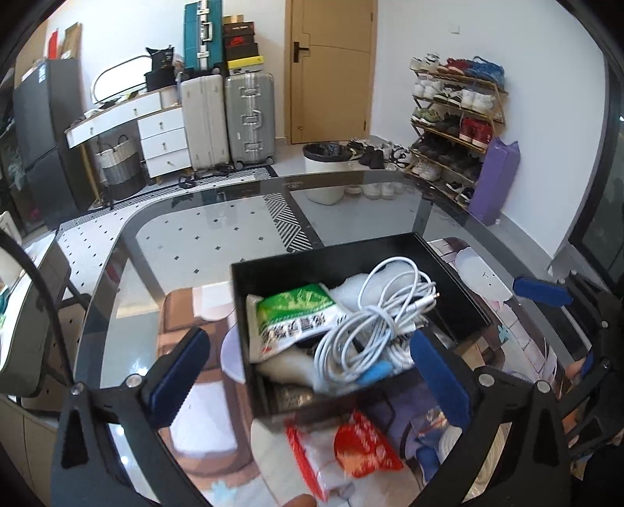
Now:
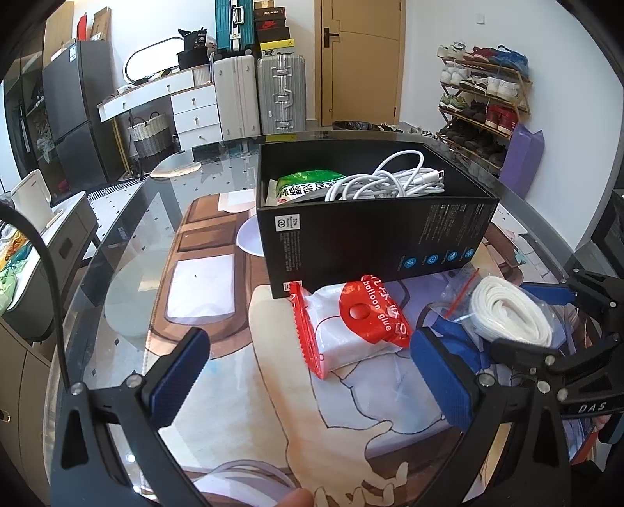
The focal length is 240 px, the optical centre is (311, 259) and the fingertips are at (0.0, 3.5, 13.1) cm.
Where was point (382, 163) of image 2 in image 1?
[370, 275]
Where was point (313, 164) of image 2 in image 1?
[294, 271]
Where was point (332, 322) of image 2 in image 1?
[330, 468]
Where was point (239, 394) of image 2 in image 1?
out of view
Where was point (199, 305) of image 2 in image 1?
[203, 442]
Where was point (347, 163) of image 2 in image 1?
[332, 264]
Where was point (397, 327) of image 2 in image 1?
[384, 463]
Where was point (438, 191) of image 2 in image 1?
[430, 309]
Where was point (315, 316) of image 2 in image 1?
[314, 462]
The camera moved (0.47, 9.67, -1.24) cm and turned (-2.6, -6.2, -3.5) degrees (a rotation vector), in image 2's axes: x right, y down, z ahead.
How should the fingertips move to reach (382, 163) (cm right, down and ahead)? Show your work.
Match in image 1: (370, 275)
Lens distortion: too large to triangulate
Depth by eye ≈ 20.3 cm
Right of the camera ≈ 6.7 cm
Down from the camera ≈ -8.8 cm
Offset = (right, down, depth) − fingertips = (6.7, -8.8, 20.3) − (0.0, 3.5, 13.1) = (6.7, -12.3, 7.2) cm
If I closed now, would that point be between the fingertips? no
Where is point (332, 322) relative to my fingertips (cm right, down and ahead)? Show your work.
Match in image 1: (330, 468)
Lens distortion: too large to triangulate
Depth by eye ≈ 12.8 cm
Right of the camera ≈ 1.2 cm
Down from the camera ≈ 3.5 cm
Offset = (right, down, depth) − fingertips = (1.2, 3.5, 12.8) − (0.0, 3.5, 13.1) = (1.2, 0.0, -0.3) cm
If I closed now, would that point be between the fingertips? yes
